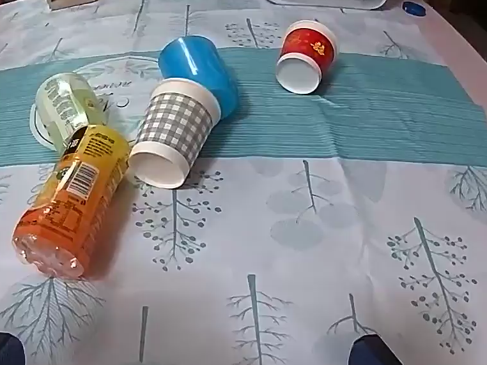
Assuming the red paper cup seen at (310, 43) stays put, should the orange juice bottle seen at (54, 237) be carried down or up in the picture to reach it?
up

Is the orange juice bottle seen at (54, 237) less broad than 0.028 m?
No.

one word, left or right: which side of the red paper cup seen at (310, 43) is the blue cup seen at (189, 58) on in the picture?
left

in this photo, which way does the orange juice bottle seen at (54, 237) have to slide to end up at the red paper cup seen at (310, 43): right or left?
right

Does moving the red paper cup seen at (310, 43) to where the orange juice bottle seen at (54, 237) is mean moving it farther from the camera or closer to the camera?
closer

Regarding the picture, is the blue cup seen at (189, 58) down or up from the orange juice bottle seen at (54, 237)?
up

